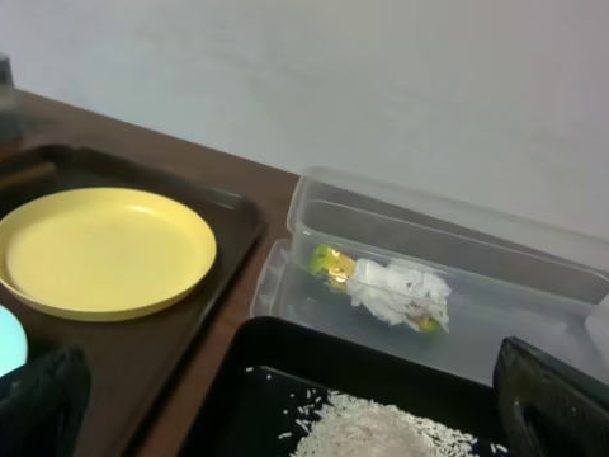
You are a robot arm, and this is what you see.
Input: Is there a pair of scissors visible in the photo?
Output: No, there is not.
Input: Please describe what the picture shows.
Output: The picture shows a brown surface against a pale wall, holding a dark tray with a yellow plate, a clear plastic container with a crumpled white item inside, and a black tray with a pile of small pale grains.
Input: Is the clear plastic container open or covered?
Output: It is open.
Input: The point at (327,262): still ahead of the fingertips after they advance 50 centimeters in the direction they face? Reply YES or NO.
Output: NO
